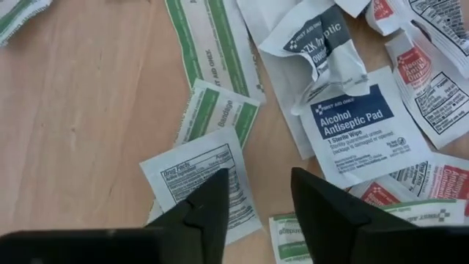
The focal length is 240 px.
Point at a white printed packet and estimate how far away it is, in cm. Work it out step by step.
Position in the image: (218, 59)
Edges: (183, 60), (248, 41)
Size in pixels = √((248 - 183)² + (60 - 41)²) = 68 px
True size ≈ 3.3 cm
Depth = focal length · true size / size in pixels = 240 · 3.3 / 68 = 11.6 cm
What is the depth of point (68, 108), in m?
0.118
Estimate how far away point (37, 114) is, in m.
0.118
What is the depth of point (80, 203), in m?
0.121
